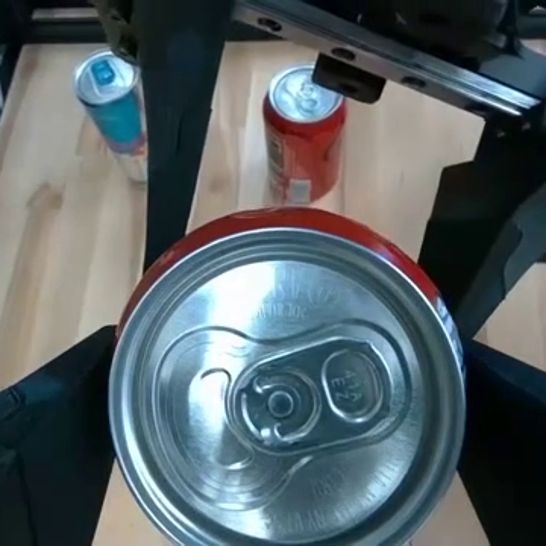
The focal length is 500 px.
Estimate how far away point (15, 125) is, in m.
0.54
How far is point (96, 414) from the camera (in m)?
0.08
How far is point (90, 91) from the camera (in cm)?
37.5
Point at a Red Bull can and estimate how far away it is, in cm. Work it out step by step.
Position in the image: (105, 76)
Edges: (103, 51), (115, 158)
Apparent size = sqrt((115 - 103)^2 + (158 - 51)^2) = 108 px
True size ≈ 8.8 cm
Distance from the camera = focal length * true size / apparent size = 500 * 8.8 / 108 = 40.7 cm
